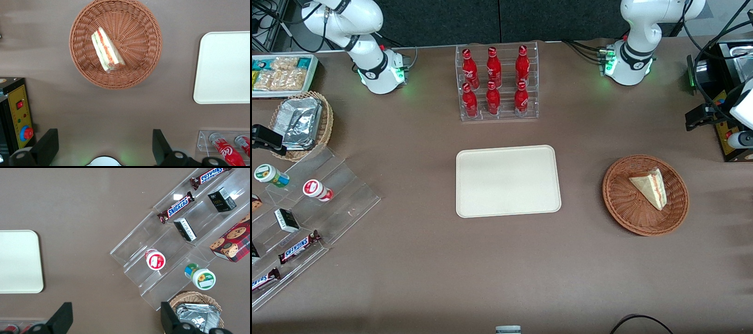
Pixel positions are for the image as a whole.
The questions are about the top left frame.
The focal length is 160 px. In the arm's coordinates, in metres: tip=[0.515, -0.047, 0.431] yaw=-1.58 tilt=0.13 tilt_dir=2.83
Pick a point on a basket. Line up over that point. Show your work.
Basket: at (115, 41)
Going straight down, the gripper lands at: (117, 67)
Error right in the picture ≈ -0.011 m
Error up in the picture ≈ 0.068 m
Picture right, in the arm's axes = (cos(yaw), sin(yaw)) = (cos(-1.58), sin(-1.58)) = (-0.009, -1.000)
Picture up, in the arm's axes = (-sin(yaw), cos(yaw)) = (1.000, -0.009)
Move = error right * picture right + error up * picture up = -0.011 * (-0.009, -1.000) + 0.068 * (1.000, -0.009) = (0.068, 0.010) m
New position = tip + move = (0.515, -0.047) + (0.068, 0.010) = (0.583, -0.037) m
Length of the move = sqrt(0.068^2 + 0.010^2) = 0.069 m
Lined up before the move (within 0.02 m)? 0.069 >= 0.02, so no
